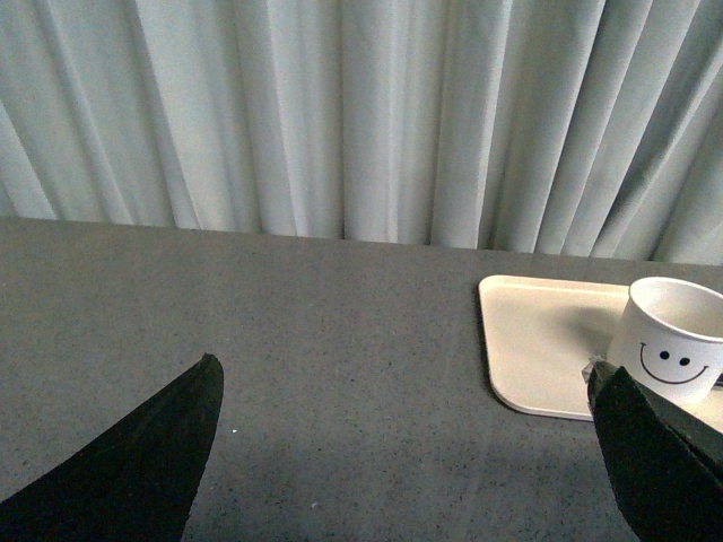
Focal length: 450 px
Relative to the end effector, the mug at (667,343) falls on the right.
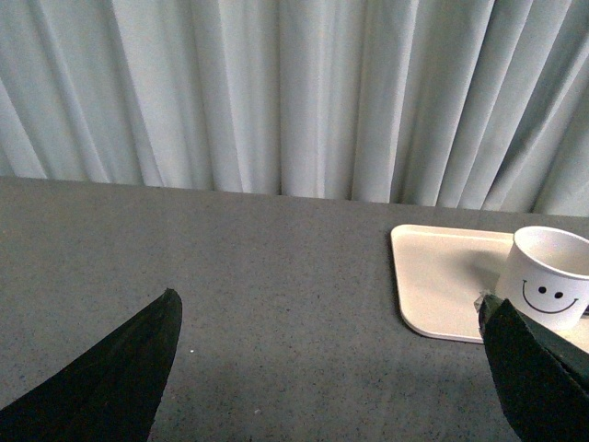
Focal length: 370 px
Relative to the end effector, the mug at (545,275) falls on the right.
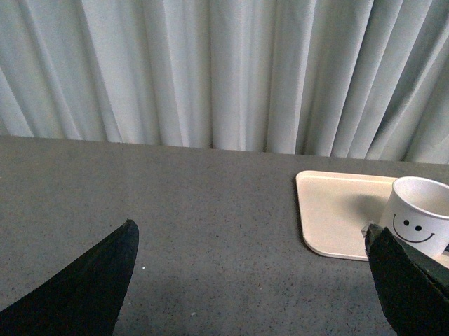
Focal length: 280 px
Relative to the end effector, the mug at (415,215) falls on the right.
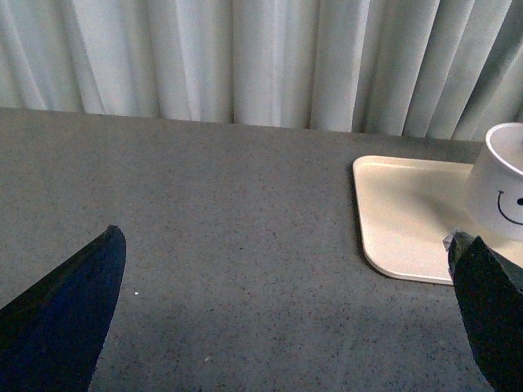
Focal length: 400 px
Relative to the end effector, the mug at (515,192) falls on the right.
